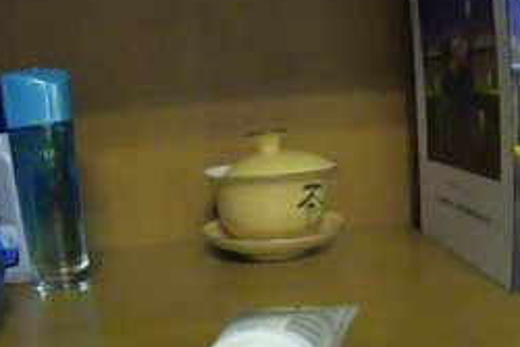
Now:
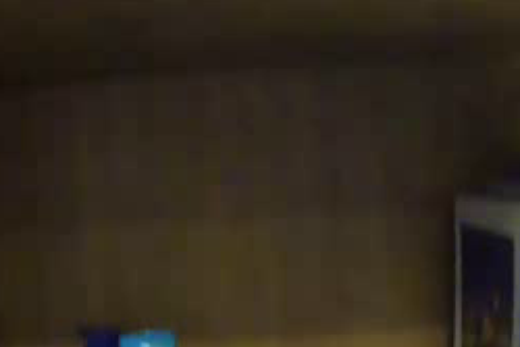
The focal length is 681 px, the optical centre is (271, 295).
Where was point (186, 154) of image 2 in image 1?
out of view
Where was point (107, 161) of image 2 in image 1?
out of view
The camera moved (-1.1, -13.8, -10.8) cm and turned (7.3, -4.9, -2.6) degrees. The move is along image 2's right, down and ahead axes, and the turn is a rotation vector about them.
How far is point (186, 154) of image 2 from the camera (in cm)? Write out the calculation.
Same point in image 1: out of view, so can't triangulate
Depth ~ 58.0 cm
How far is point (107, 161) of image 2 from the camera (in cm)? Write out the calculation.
Same point in image 1: out of view, so can't triangulate
Depth ~ 58.0 cm
